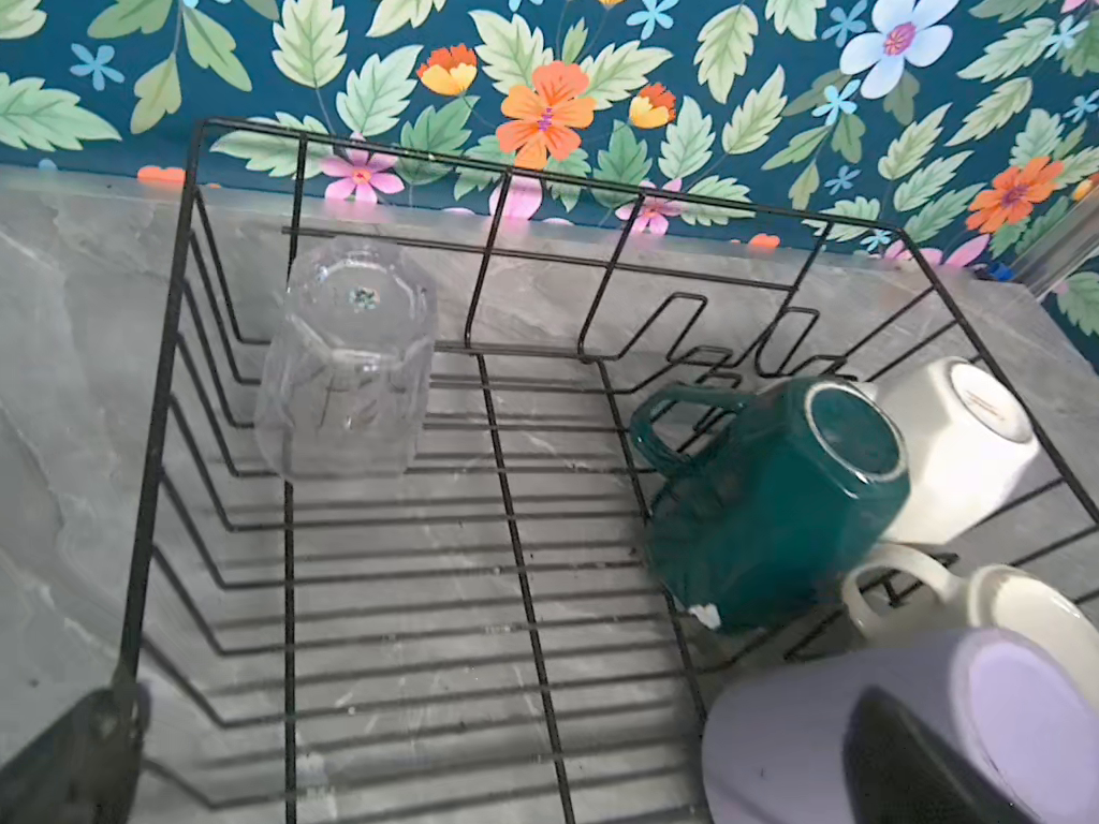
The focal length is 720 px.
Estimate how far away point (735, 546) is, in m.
0.324
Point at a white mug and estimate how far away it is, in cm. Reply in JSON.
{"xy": [960, 417], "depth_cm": 33.5}
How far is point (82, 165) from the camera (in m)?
0.471
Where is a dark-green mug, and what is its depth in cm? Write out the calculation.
Pixel: (774, 508)
Edge pixels: (650, 516), (908, 476)
Apparent span = sqrt((908 - 650)^2 + (516 - 476)^2) = 261 px
Actual span: about 12.1 cm
Distance from the camera = focal length * actual span / apparent span = 720 * 12.1 / 261 = 33.4 cm
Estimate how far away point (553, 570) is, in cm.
38.0
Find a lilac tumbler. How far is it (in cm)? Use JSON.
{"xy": [981, 686], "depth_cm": 22.9}
